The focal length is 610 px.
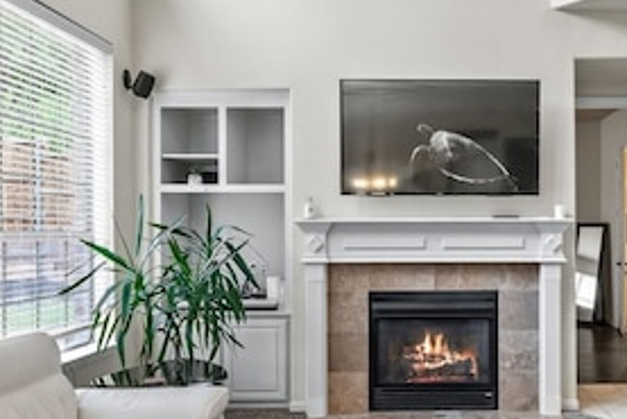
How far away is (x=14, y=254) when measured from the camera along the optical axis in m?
3.52

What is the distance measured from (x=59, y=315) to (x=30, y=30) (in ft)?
5.19

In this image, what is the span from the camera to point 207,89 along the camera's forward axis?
4726 millimetres

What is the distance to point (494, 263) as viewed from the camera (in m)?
4.24

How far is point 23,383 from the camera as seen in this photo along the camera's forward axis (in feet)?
8.24

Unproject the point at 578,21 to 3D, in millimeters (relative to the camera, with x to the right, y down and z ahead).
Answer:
(1936, -1368, 4181)

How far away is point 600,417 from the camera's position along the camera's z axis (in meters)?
3.88

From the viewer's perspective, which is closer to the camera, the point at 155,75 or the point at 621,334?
the point at 155,75

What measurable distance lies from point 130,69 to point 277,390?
2.54 meters

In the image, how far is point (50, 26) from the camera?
3862 mm

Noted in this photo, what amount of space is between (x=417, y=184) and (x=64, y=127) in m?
2.24

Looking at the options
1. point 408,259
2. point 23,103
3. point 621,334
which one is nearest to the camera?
point 23,103

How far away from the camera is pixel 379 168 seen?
441cm

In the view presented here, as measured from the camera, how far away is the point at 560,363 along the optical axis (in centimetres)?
410

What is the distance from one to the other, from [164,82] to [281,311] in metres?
1.87

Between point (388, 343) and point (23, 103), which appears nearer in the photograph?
point (23, 103)

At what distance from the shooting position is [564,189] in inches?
166

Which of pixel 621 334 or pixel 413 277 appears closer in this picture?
pixel 413 277

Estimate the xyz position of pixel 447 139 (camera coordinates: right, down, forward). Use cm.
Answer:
(99, -50, 430)

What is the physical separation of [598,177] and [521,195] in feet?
14.4

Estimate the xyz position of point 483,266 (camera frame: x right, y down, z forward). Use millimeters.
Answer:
(1255, 412, 4273)

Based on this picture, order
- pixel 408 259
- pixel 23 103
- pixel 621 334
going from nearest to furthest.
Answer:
1. pixel 23 103
2. pixel 408 259
3. pixel 621 334

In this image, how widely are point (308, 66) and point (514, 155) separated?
1620mm
